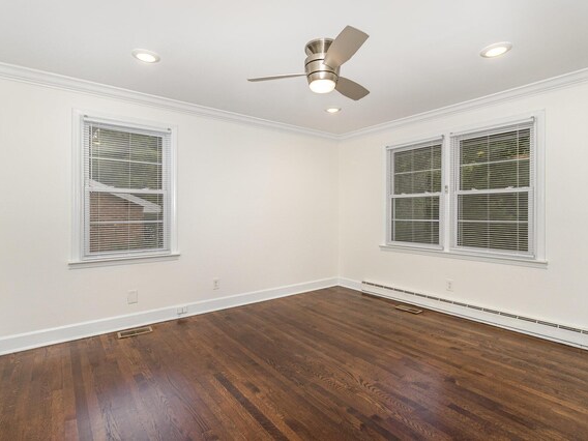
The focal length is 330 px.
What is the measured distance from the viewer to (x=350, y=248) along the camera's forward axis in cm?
544

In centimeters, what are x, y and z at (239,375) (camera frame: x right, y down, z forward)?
(-43, 122, 261)

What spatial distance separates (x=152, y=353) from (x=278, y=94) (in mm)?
2874

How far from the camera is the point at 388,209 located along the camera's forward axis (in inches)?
193

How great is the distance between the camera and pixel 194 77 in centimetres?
316

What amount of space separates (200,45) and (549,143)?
11.2 feet

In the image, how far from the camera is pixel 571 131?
3.16 metres

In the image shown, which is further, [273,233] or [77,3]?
[273,233]

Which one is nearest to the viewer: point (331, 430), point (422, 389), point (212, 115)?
point (331, 430)

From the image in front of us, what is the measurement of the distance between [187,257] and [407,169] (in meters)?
3.21

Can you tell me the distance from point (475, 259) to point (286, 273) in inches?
100.0

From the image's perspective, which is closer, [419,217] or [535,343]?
[535,343]

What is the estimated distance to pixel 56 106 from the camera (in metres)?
3.22

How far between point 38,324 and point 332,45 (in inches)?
140

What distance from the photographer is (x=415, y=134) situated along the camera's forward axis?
4490 millimetres

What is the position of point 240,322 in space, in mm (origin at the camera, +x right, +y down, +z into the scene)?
(-613, 1174, 3810)

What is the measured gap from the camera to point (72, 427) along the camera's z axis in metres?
1.99

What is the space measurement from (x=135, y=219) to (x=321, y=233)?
2.81 m

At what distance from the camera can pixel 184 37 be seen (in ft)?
8.06

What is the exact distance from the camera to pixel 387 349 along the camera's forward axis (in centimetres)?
306

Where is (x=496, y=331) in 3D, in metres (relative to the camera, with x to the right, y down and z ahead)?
(2.15, 1.18, 3.51)

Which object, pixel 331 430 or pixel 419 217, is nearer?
pixel 331 430

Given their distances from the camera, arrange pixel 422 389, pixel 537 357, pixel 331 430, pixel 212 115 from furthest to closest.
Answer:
pixel 212 115 → pixel 537 357 → pixel 422 389 → pixel 331 430
